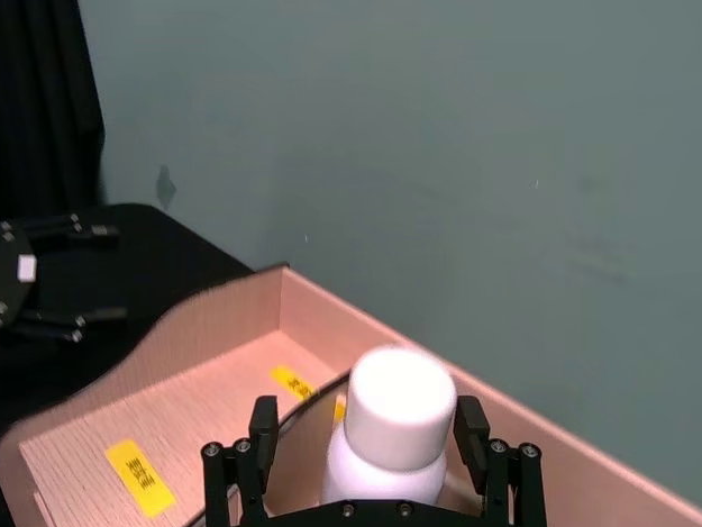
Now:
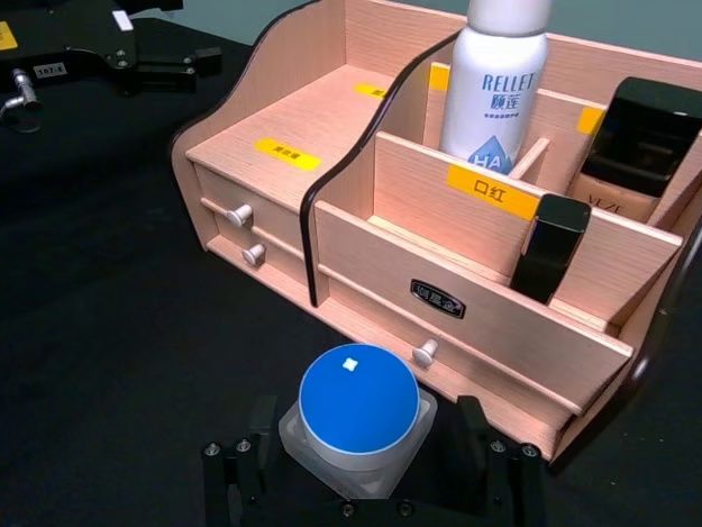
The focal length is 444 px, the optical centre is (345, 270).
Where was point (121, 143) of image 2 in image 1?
[32, 352]
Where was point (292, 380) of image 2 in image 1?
out of view
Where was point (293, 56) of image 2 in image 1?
[206, 330]
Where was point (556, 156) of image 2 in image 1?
out of view
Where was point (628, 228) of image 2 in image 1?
out of view
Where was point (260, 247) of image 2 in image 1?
out of view
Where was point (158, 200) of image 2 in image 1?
hidden
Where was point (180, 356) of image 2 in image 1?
out of view
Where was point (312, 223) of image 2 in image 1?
out of view
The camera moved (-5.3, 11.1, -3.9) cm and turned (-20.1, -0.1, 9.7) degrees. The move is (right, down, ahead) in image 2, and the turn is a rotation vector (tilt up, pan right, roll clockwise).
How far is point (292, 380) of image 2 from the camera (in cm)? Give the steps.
Match in image 1: out of view, so can't triangulate
Depth by eye ≈ 26.1 cm
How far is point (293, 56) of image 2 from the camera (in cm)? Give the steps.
Match in image 1: (206, 330)
Lens distortion: small
Corrected for the turn = (206, 330) rotated by (20.1, 0.1, -9.7) degrees = (205, 196)
Parallax in y = 196 - 56 = 140 px
Pixels from centre = 196 - 270 = -74 px
Depth = (focal length · move down - pixels from centre · move ahead) / parallax = (444 · 11.1 - (-74) · (-3.9)) / 140 = (4928.4 - 288.6) / 140 = 4639.8 / 140 = 33.1 cm
